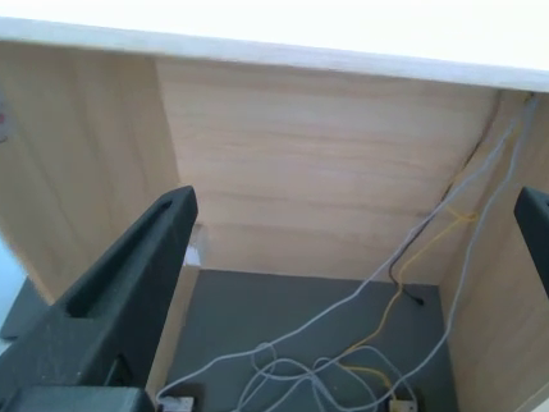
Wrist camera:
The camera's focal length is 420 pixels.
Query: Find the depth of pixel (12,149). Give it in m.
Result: Around 0.483 m.
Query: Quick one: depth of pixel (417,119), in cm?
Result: The depth is 82.2 cm.
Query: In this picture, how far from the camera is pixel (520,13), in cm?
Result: Maybe 31.9 cm.
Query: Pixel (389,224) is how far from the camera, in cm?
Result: It's roughly 103.8 cm from the lens.
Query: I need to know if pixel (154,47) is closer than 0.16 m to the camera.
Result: no
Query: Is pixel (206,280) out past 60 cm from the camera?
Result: yes
